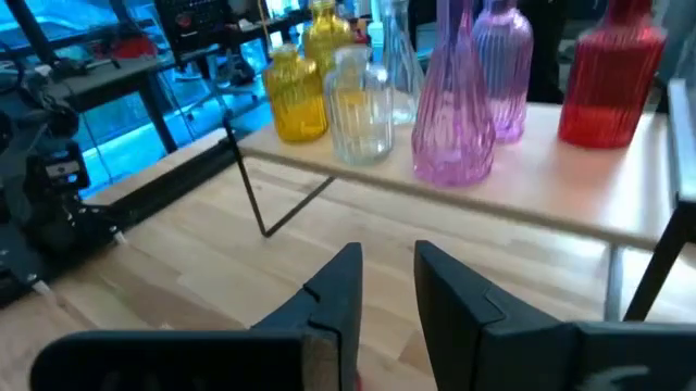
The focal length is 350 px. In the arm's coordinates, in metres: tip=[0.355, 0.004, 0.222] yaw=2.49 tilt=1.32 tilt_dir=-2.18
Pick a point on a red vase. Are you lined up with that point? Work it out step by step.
Red vase: at (620, 47)
Spot straight below the gripper: below the picture
Gap right in the picture ≈ 0.185 m
Gap up in the picture ≈ 0.194 m
Picture right, in the arm's axes = (cos(yaw), sin(yaw)) = (cos(2.49), sin(2.49)) = (-0.795, 0.606)
Picture up, in the arm's axes = (-sin(yaw), cos(yaw)) = (-0.606, -0.795)
Move = gap right × picture right + gap up × picture up = 0.185 × (-0.795, 0.606) + 0.194 × (-0.606, -0.795) = (-0.265, -0.042) m
Target = tip + move = (0.355, 0.004) + (-0.265, -0.042) = (0.090, -0.038) m
Distance to move = √((-0.265)² + (-0.042)²) = 0.268 m
Lined up (within 0.02 m)? 0.268 ≥ 0.02, so no
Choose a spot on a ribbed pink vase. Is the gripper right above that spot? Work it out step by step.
Ribbed pink vase: at (452, 137)
Spot straight below the gripper: below the picture
Gap right in the picture ≈ 0.056 m
Gap up in the picture ≈ 0.164 m
Picture right, in the arm's axes = (cos(yaw), sin(yaw)) = (cos(2.49), sin(2.49)) = (-0.795, 0.606)
Picture up, in the arm's axes = (-sin(yaw), cos(yaw)) = (-0.606, -0.795)
Move = gap right × picture right + gap up × picture up = 0.056 × (-0.795, 0.606) + 0.164 × (-0.606, -0.795) = (-0.144, -0.096) m
Target = tip + move = (0.355, 0.004) + (-0.144, -0.096) = (0.211, -0.092) m
Distance to move = √((-0.144)² + (-0.096)²) = 0.173 m
Lined up (within 0.02 m)? 0.173 ≥ 0.02, so no
